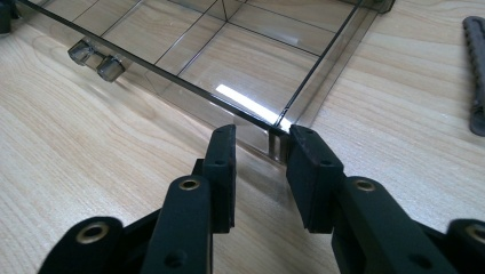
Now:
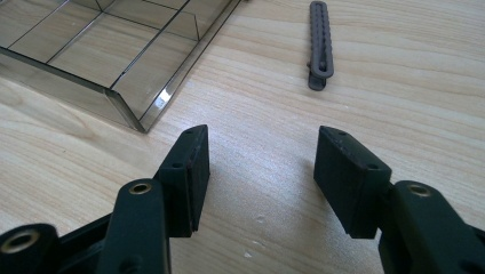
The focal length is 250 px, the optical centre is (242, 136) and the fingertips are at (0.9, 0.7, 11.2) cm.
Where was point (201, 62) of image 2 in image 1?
[336, 87]
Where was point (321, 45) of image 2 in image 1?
out of view
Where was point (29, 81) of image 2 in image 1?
[163, 94]
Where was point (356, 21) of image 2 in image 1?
out of view
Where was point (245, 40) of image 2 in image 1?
[383, 64]
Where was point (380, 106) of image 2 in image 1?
out of view
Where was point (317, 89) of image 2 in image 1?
[483, 135]
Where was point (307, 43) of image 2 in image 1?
[462, 72]
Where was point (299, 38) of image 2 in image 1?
[451, 64]
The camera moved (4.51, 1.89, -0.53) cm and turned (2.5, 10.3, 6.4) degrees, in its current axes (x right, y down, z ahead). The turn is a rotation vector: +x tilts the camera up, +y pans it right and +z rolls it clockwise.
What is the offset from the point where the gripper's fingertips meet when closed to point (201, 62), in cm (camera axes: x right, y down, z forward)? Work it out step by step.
Match in image 1: (336, 87)
Lens distortion: small
Corrected for the turn = (336, 87) rotated by (-2.5, -10.3, -6.4) degrees = (282, 93)
Parallax in x = 282 - 201 = 81 px
Pixels from centre = 282 - 242 = 40 px
Depth = (focal length * move right - pixels from centre * move ahead) / parallax = (250 * 4.51 - 40 * (-0.53)) / 81 = (1127.5 - (-21.2)) / 81 = 1148.7 / 81 = 14.2 cm
Right of the camera = (x - centre x) * depth / focal length = (201 - 242) * 14.2 / 250 = -2.3 cm
Down from the camera = (y - centre y) * depth / focal length = (62 - 136) * 14.2 / 250 = -4.2 cm
Offset = (right, down, depth) - fingertips = (-2.3, -4.2, 14.2) - (0.9, 0.7, 11.2) = (-3.2, -4.9, 3.0) cm
Would closing now pinch that exact spot? no
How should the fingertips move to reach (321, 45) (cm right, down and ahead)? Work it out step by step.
Match in image 1: out of view, so can't triangulate
Depth by eye ~ 14.0 cm
Right of the camera = (x - centre x) * depth / focal length = (321 - 242) * 14.0 / 250 = 4.4 cm
Down from the camera = (y - centre y) * depth / focal length = (45 - 136) * 14.0 / 250 = -5.1 cm
Offset = (right, down, depth) - fingertips = (4.4, -5.1, 14.0) - (0.9, 0.7, 11.2) = (3.5, -5.8, 2.8) cm
Would closing now pinch that exact spot? no
